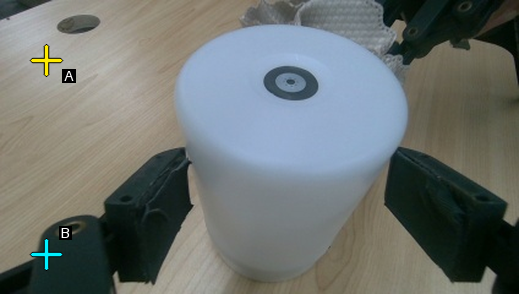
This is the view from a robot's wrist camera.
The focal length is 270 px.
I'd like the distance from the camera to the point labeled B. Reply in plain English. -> Looking through the camera, the point labeled B is about 5.4 centimeters away.
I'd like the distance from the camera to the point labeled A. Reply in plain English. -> The camera is separated from the point labeled A by 28.9 centimeters.
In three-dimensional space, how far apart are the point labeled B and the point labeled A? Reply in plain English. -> The Euclidean distance from the point labeled B to the point labeled A measures 32.4 centimeters.
